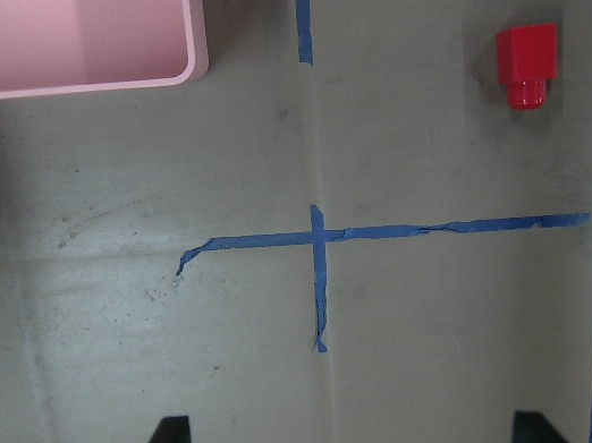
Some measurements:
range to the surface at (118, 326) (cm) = 44.6
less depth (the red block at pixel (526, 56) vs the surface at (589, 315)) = red block at pixel (526, 56)
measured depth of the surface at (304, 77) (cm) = 40.3
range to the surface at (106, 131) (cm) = 41.3
